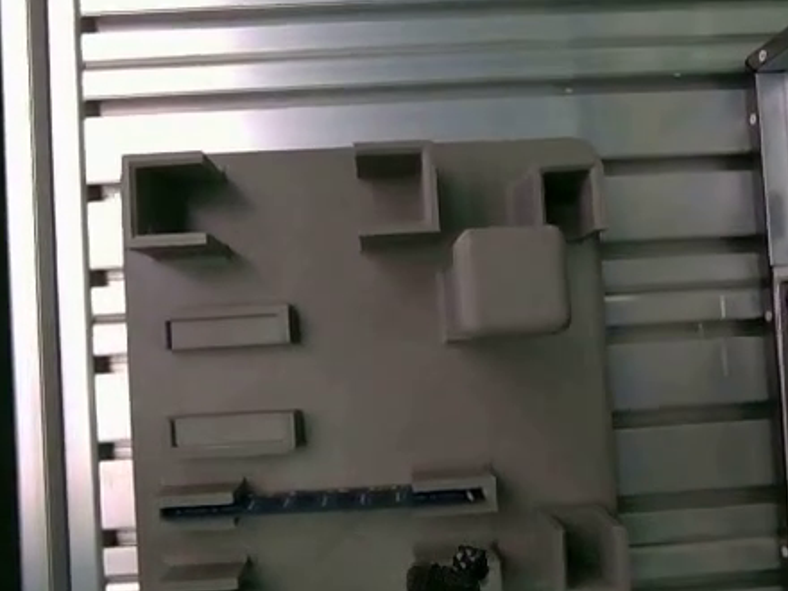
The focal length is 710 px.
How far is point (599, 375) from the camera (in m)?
0.33
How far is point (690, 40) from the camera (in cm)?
33.9
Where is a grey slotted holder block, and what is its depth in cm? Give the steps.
Location: (375, 316)
Opposite edges: (132, 392), (604, 367)
Span in the image = √((604 − 132)² + (392 − 367)²) = 473 px
Real span ≈ 21.5 cm
Depth = focal length × real span / span in the image = 710 × 21.5 / 473 = 32.3 cm
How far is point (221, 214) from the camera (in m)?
0.32
